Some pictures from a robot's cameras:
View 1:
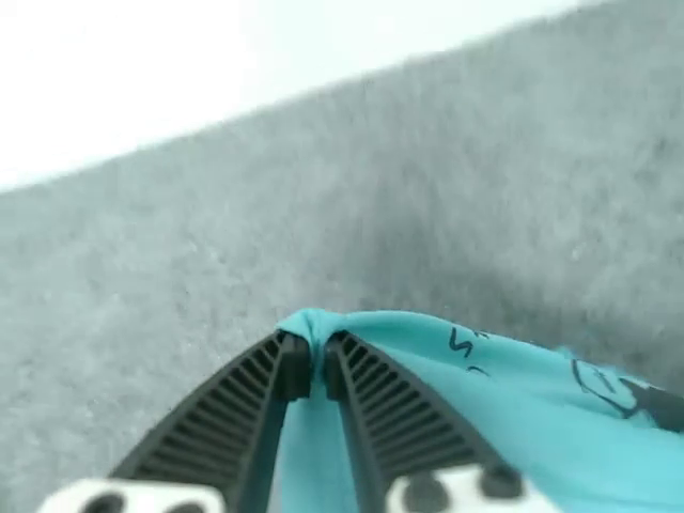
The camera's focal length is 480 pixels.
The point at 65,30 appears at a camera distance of 10.5 inches.
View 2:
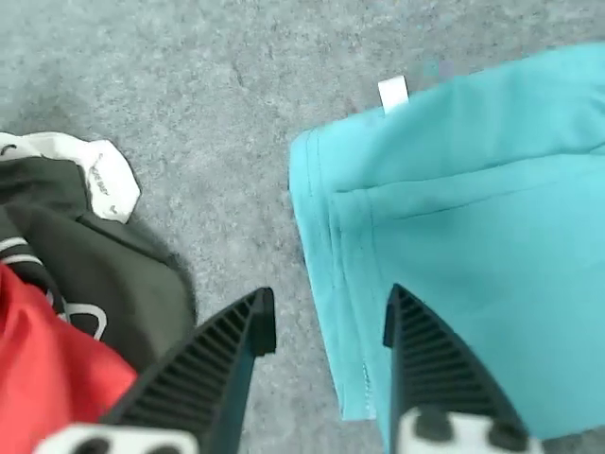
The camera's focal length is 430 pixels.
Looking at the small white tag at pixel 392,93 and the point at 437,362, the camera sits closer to the point at 437,362.
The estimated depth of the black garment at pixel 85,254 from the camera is 9.0 inches.
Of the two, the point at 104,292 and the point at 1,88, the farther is the point at 1,88.
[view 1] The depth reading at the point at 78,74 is 11.5 inches.
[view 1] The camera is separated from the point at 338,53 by 13.7 inches.
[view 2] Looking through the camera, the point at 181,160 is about 10.4 inches away.
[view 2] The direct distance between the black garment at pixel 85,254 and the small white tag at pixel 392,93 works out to 7.4 inches.
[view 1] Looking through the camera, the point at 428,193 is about 13.0 inches away.
